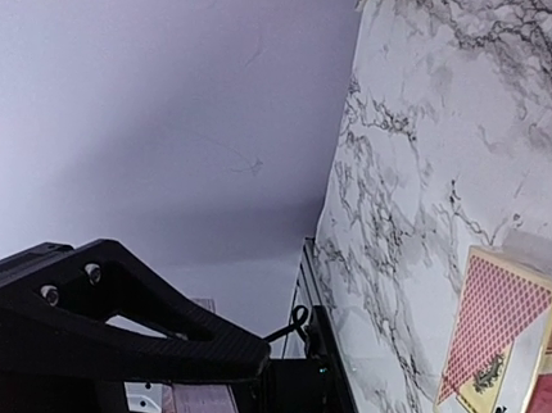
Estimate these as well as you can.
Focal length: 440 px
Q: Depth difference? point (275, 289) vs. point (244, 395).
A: 27 cm
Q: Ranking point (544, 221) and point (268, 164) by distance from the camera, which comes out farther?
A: Point (268, 164)
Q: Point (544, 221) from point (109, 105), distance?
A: 46 cm
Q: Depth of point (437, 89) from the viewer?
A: 27 cm
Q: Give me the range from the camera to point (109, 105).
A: 49 cm
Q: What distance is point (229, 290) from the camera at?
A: 65 cm
